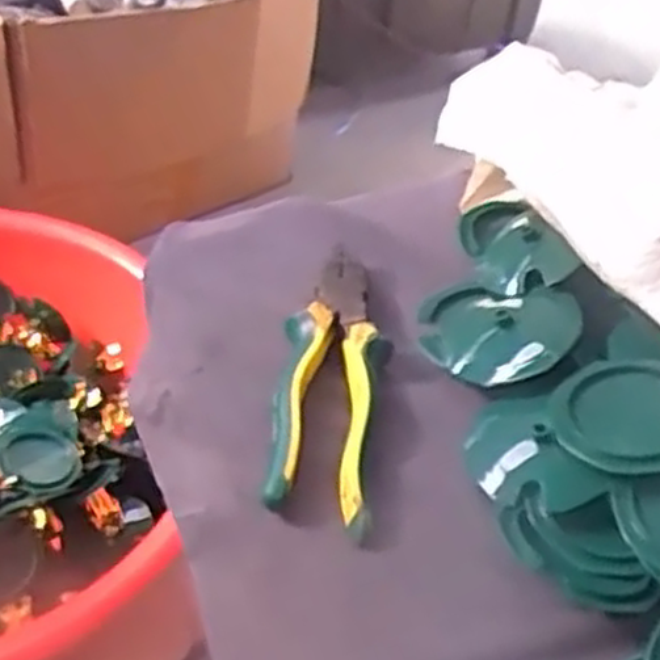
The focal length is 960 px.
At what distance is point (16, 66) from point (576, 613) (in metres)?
0.92

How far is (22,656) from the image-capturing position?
0.72m

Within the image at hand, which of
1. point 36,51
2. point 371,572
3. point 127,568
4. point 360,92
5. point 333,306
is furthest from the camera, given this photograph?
point 360,92

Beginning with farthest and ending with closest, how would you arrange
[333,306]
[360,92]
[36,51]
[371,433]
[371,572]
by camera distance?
1. [360,92]
2. [36,51]
3. [333,306]
4. [371,433]
5. [371,572]

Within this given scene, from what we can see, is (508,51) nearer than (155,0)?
Yes

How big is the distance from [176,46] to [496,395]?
30.83 inches

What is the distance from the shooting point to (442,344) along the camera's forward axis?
57.0 cm

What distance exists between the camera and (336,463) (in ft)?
1.62

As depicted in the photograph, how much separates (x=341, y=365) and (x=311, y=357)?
20mm

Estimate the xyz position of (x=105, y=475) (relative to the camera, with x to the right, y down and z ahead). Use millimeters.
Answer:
(-209, 135, 883)

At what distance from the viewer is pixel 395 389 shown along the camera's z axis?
1.772 feet

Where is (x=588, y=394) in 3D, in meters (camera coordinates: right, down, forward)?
(0.132, 0.033, 0.505)

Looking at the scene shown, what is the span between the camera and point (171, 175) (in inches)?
50.32

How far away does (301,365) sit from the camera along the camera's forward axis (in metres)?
0.51

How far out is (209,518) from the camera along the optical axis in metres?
0.51

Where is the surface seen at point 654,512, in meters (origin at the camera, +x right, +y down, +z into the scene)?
(0.149, 0.084, 0.460)

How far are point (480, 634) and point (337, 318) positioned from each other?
18.9 centimetres

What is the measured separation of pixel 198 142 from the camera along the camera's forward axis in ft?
4.13

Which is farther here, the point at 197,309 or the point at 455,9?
the point at 455,9

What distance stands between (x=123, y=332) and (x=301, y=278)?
0.56 metres

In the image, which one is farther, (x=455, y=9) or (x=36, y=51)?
(x=455, y=9)

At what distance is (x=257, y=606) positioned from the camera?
18.27 inches

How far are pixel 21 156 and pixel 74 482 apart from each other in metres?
0.53
